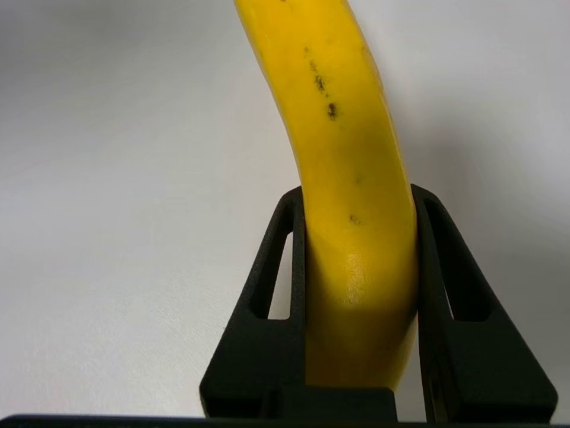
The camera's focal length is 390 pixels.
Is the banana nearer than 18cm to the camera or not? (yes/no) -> yes
